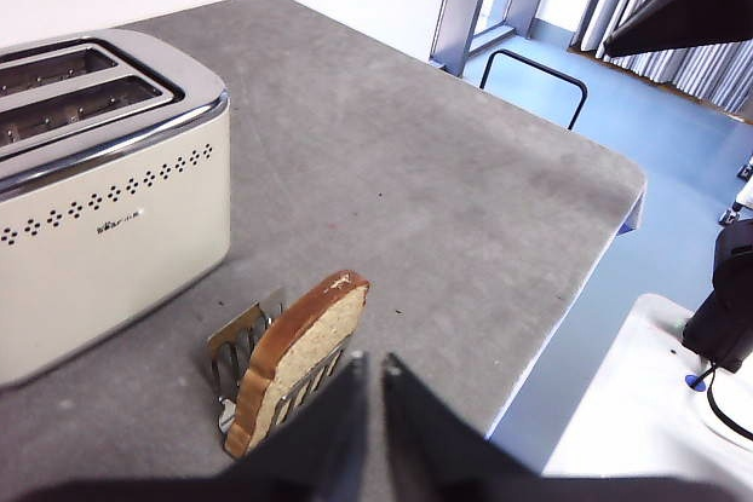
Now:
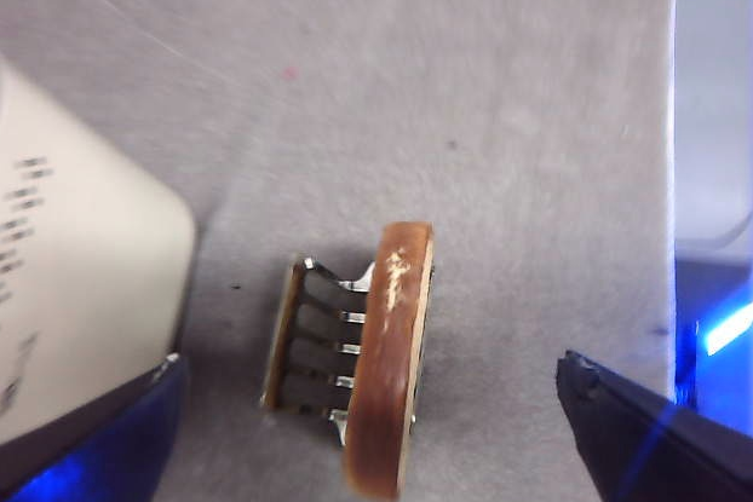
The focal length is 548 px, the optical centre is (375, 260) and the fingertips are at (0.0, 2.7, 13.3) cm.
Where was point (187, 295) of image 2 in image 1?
[186, 289]
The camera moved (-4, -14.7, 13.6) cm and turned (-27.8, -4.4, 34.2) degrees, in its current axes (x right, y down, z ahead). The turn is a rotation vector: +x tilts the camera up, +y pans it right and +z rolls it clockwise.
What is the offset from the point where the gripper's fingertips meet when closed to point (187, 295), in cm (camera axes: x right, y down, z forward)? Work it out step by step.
Match in image 1: (186, 289)
Lens distortion: small
With the camera's turn undone = (186, 289) rotated by (27.8, 4.4, -34.2) degrees = (193, 124)
Disparity in y = 124 - 295 = -171 px
Pixels from centre = 124 - 260 = -136 px
Depth = (focal length * move down - pixels from centre * move ahead) / disparity = (548 * (-14.7) - (-136) * 13.6) / (-171) = (-8055.6 - (-1849.6)) / (-171) = -6206 / (-171) = 36.3 cm
Right of the camera = (x - centre x) * depth / focal length = (187 - 375) * 36.3 / 548 = -12.5 cm
Down from the camera = (y - centre y) * depth / focal length = (295 - 260) * 36.3 / 548 = 2.3 cm
Offset = (right, down, depth) - fingertips = (-12.5, 2.3, 36.3) - (0.0, 2.7, 13.3) = (-12.5, -0.4, 23.0) cm
Would the fingertips close on that exact spot? no
